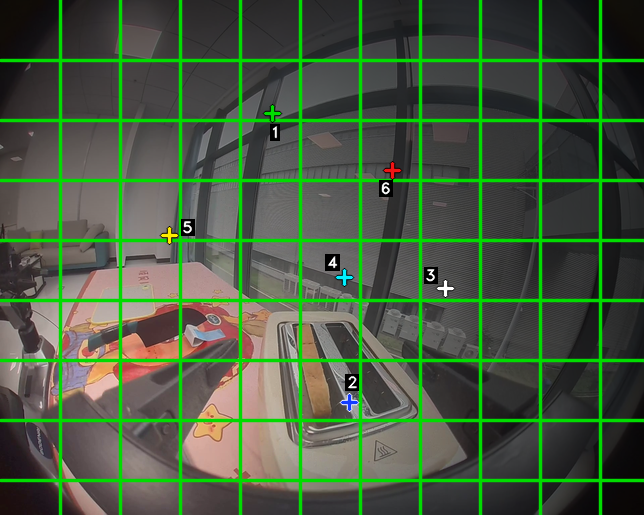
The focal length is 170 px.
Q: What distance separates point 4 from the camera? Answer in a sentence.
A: The image puts point 4 at a depth of 123.1 cm.
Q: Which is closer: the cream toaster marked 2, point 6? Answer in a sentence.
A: Checking the cream toaster marked 2 against point 6, the one with less depth is the cream toaster marked 2.
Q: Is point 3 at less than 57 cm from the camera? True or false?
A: false
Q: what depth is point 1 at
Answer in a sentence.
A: The distance between the lens and point 1 is 160.0 cm.
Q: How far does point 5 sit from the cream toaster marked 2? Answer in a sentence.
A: The distance of the cream toaster marked 2 from point 5 is about 413.3 cm.
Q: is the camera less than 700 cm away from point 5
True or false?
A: true
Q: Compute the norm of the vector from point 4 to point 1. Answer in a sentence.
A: Point 4 and point 1 are 195.9 cm apart.
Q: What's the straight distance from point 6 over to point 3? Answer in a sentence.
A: The segment joining point 6 and point 3 has a length of 71.8 cm.
